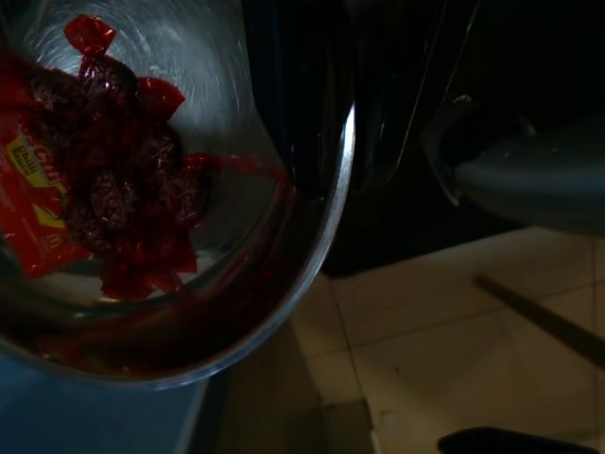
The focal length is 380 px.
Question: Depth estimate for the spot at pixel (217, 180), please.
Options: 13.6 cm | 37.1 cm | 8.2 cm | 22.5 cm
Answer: 13.6 cm

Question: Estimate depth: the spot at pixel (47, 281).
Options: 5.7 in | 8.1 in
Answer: 5.7 in

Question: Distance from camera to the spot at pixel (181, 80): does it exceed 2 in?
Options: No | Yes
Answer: Yes

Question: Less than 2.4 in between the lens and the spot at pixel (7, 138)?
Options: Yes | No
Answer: No

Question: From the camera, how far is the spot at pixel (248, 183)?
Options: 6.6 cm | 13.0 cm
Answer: 13.0 cm

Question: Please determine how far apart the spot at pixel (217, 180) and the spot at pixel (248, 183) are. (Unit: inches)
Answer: 0.5 in.

